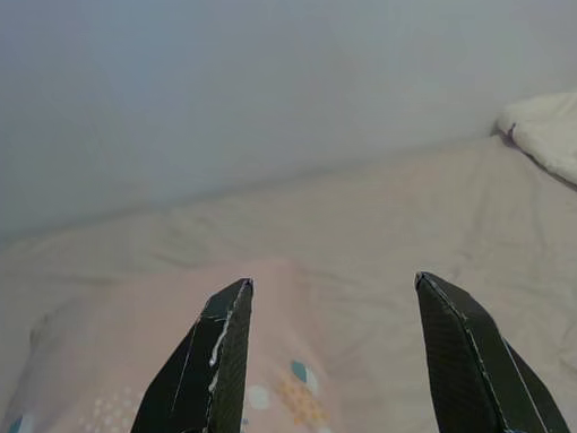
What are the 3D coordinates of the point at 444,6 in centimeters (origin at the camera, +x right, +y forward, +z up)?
(30.8, 90.2, 41.7)

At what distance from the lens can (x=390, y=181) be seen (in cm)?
96.4

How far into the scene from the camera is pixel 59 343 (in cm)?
50.2

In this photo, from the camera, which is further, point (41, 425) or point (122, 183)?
point (122, 183)

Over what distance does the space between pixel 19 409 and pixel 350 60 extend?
30.84 inches

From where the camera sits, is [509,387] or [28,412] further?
[28,412]

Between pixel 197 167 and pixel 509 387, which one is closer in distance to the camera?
pixel 509 387

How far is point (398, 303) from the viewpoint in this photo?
2.256ft

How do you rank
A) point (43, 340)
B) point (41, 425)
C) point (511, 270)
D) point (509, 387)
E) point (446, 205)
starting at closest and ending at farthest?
point (509, 387)
point (41, 425)
point (43, 340)
point (511, 270)
point (446, 205)

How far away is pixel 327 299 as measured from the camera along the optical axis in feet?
2.324

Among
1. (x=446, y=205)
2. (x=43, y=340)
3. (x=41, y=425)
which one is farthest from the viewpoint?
(x=446, y=205)

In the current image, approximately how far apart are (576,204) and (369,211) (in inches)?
15.13

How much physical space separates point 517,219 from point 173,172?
26.20 inches

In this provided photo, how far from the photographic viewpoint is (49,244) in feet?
2.913

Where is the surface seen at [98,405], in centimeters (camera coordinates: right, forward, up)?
(-17.3, 42.0, -17.3)

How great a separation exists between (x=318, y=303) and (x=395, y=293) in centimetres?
12.0

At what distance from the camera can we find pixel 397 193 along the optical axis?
92.4 cm

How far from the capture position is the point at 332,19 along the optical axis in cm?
86.7

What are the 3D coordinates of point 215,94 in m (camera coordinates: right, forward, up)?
(-0.140, 0.882, 0.233)

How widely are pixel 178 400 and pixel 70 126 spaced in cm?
88.5

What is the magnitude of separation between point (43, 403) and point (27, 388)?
0.136 ft

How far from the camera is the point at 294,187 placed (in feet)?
3.224

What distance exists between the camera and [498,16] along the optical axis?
942mm
